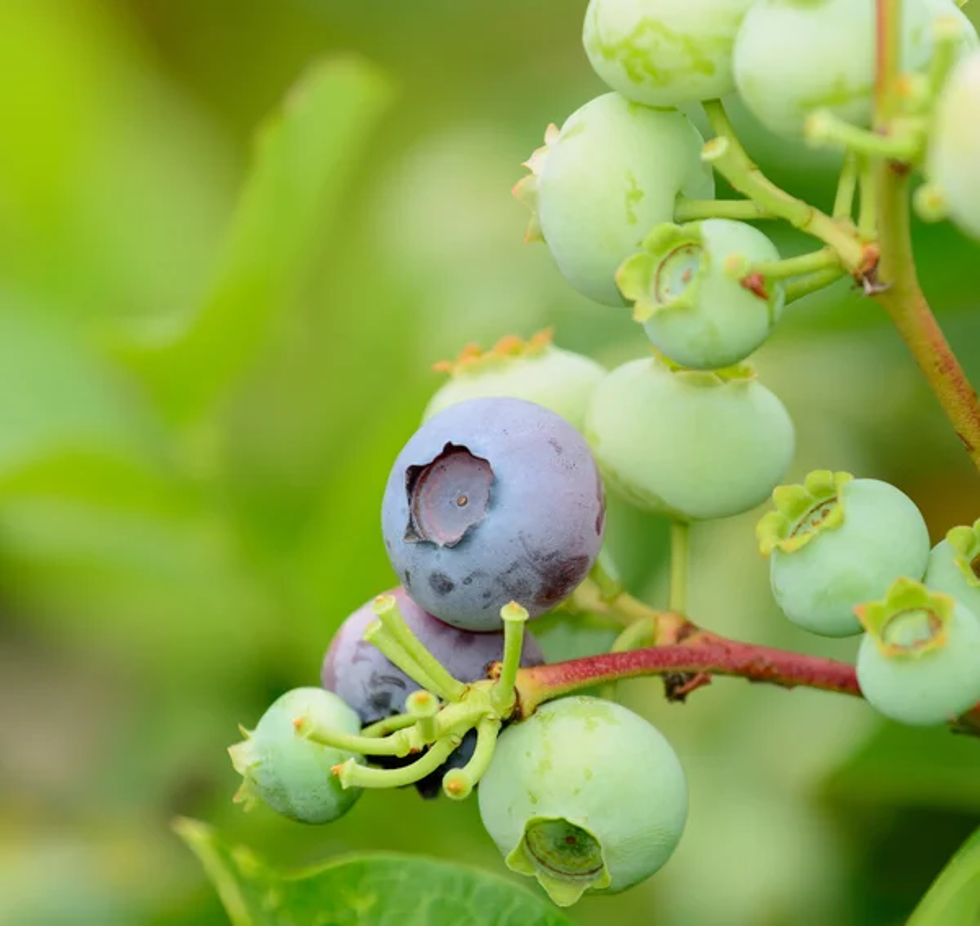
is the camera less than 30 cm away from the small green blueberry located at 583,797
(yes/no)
yes
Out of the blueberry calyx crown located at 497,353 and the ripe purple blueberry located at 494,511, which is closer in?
the ripe purple blueberry
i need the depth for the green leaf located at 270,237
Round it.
~23 cm
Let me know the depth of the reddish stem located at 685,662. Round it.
~14 cm
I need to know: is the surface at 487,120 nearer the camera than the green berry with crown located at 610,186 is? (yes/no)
no
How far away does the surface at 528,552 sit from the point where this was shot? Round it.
~14 cm
